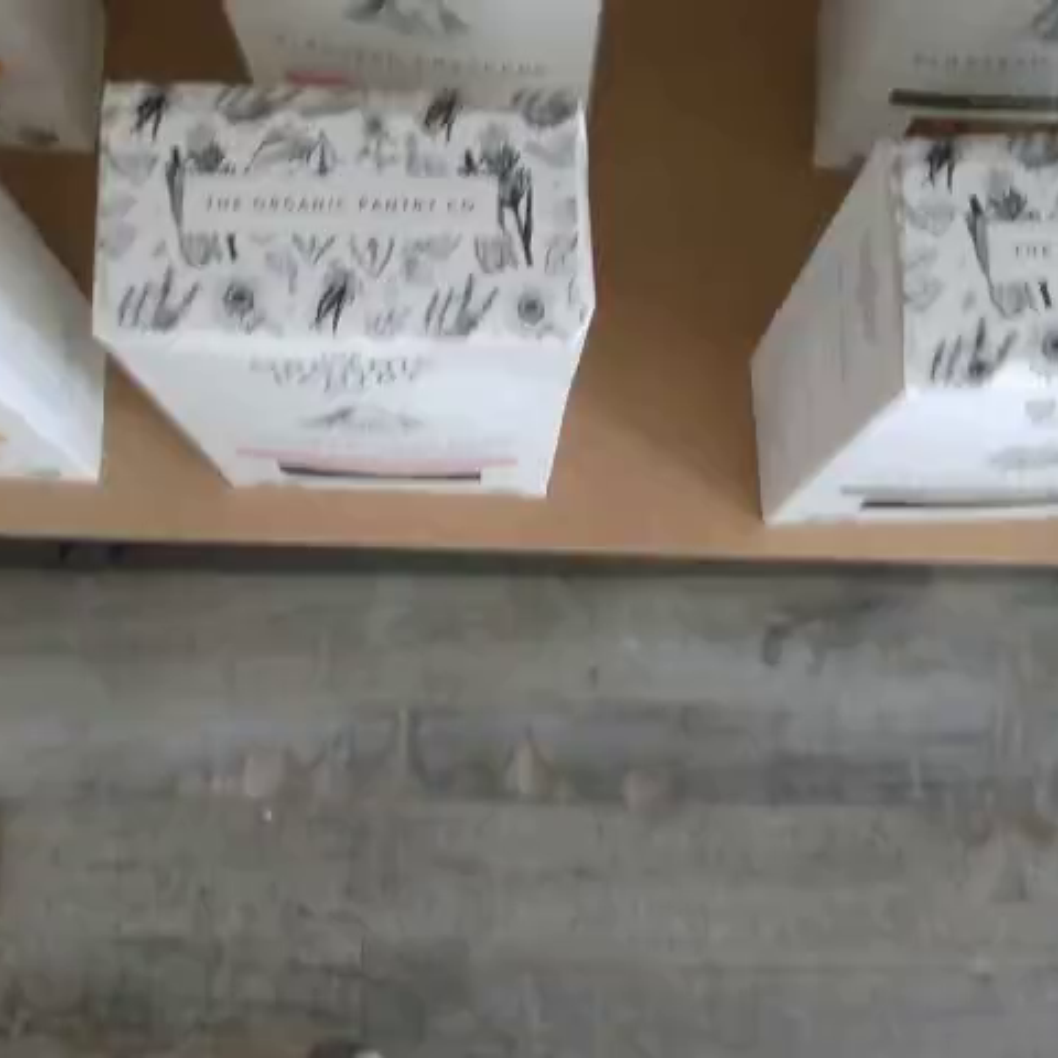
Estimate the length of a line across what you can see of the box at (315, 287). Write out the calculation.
True size ≈ 12.1 cm
Opposite edges: (99, 280), (594, 298)
Apparent size = √((594 - 99)² + (298 - 280)²) = 495 px
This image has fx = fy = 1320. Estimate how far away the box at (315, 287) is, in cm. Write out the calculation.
Depth = focal length × true size / apparent size = 1320 × 12.1 / 495 = 32.3 cm
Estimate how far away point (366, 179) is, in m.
0.32
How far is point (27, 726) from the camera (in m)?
0.56
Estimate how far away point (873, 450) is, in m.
0.38
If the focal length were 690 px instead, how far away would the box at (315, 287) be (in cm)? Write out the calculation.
Depth = focal length × true size / apparent size = 690 × 12.1 / 495 = 16.9 cm
